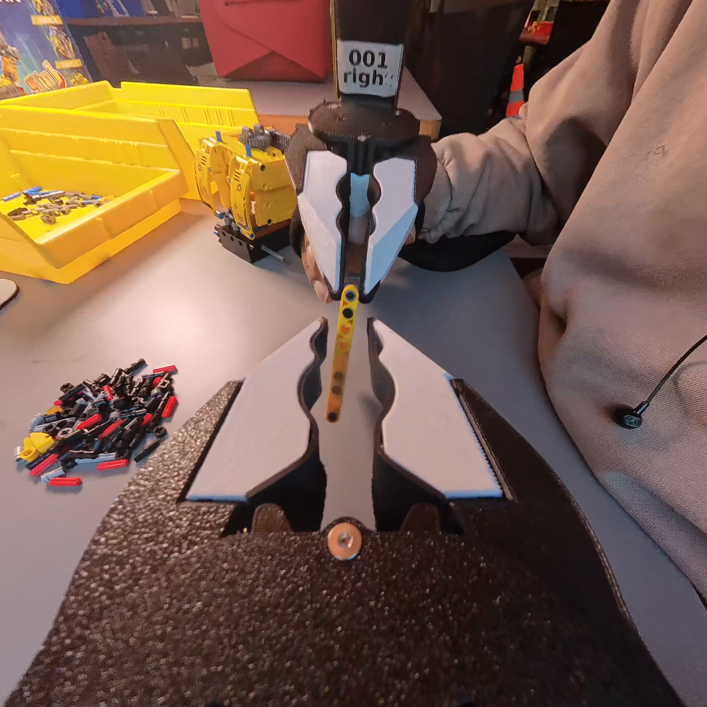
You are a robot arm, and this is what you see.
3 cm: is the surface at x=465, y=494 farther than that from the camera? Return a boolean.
True
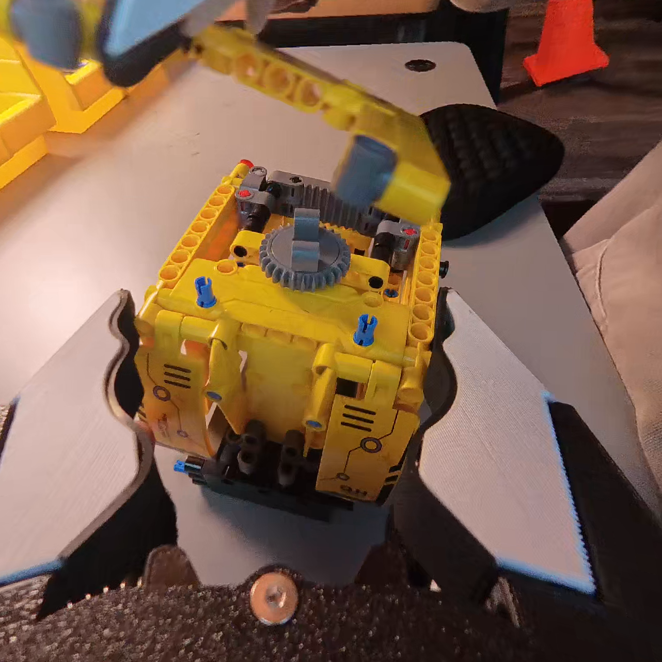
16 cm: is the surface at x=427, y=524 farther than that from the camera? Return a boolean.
False
